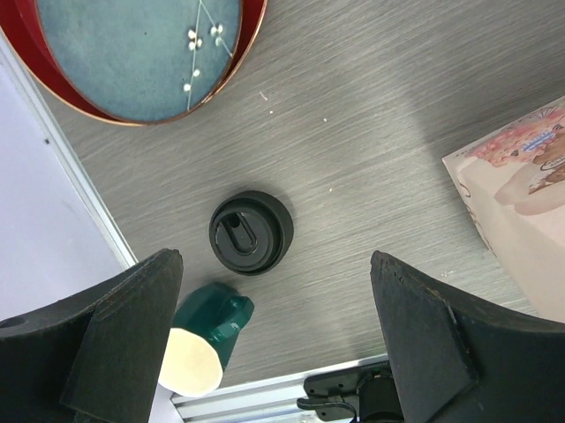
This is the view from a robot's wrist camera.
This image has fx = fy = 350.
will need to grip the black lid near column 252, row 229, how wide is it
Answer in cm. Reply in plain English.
The real width of the black lid near column 252, row 229 is roughly 8.9 cm.
